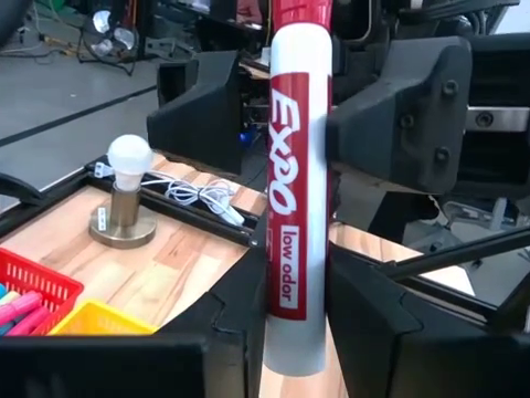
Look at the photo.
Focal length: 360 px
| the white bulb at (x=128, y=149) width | 0.055 metres |
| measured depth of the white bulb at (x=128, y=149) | 0.478 metres |
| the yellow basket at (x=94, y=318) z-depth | 0.369 metres |
